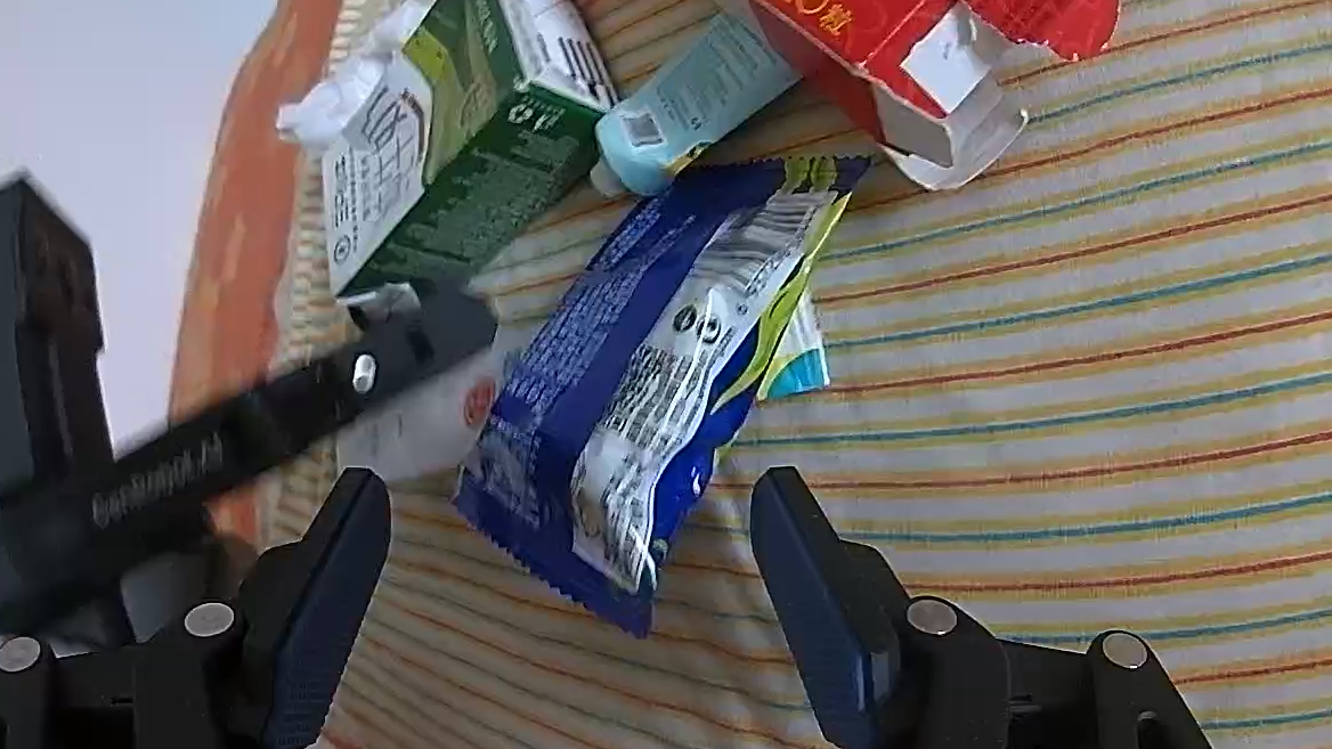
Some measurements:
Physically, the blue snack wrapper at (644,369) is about 10 centimeters in length.
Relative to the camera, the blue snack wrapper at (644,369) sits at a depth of 13 centimeters.
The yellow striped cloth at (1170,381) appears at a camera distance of 8 centimeters.
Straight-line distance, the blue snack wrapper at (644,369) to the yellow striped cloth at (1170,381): 9 centimeters.
